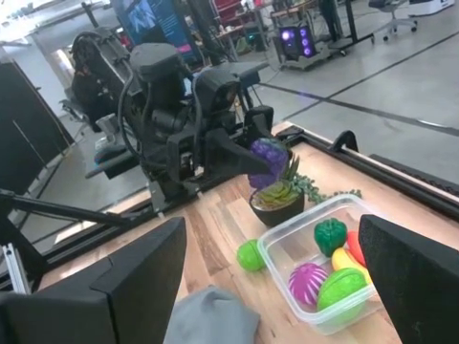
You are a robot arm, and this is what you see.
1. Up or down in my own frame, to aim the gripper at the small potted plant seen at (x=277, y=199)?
down
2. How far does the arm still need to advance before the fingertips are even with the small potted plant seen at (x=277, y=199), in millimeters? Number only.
384
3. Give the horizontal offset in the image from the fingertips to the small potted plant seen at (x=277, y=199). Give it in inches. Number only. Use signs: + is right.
1.8
